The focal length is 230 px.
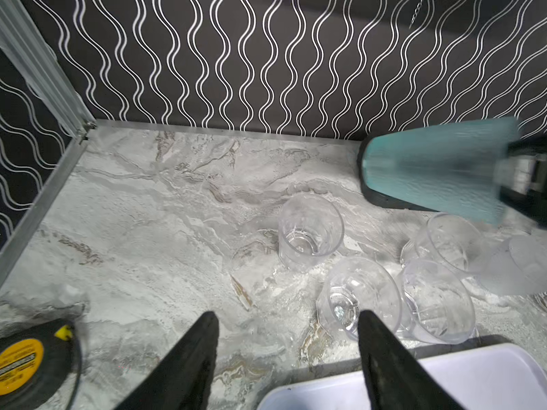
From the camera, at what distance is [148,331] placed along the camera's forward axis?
0.293 m

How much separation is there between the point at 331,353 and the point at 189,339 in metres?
0.271

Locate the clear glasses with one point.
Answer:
(310, 231)

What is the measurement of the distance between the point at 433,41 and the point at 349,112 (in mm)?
179

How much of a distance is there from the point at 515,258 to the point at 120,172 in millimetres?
610

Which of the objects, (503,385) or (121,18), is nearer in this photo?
(503,385)

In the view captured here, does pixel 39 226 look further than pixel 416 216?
No

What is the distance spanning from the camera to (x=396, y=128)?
0.512m

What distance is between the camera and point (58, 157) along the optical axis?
462 millimetres

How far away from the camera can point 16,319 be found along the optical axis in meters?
0.291

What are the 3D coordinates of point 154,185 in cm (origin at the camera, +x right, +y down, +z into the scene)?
(-19.7, -3.1, 39.9)

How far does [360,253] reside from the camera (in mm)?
371

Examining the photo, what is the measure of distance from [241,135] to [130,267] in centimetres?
29.2

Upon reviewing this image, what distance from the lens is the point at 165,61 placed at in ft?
1.338

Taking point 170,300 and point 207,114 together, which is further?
point 207,114

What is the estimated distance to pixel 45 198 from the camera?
392 mm

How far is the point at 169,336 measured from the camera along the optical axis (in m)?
0.292

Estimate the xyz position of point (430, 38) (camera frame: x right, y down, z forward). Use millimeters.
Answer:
(277, -274, 370)
